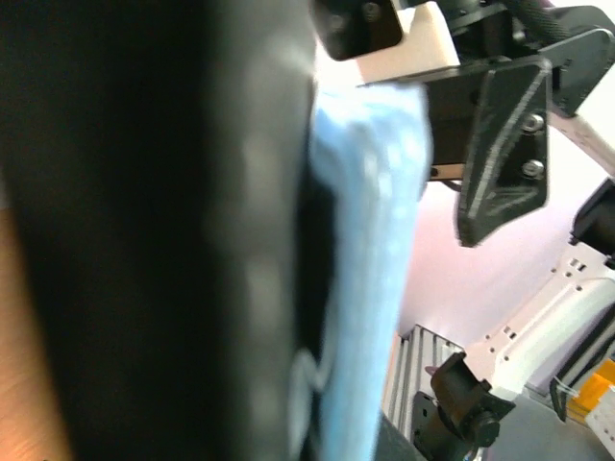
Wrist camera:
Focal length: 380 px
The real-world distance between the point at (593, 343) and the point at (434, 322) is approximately 28 centimetres.
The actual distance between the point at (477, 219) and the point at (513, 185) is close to 4 centimetres.
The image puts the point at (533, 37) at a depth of 24 centimetres.
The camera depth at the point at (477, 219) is 14 centimetres.
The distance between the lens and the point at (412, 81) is 19 centimetres.
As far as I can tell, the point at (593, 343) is 69 centimetres from the camera.
